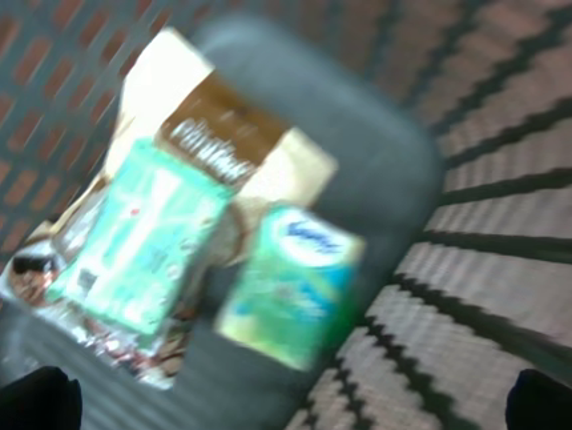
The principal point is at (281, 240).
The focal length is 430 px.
If the camera's axes are x right, y down, z forward, what are the coordinates of the green packet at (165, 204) relative to the camera, in cm?
-7.6, -2.4, 28.5
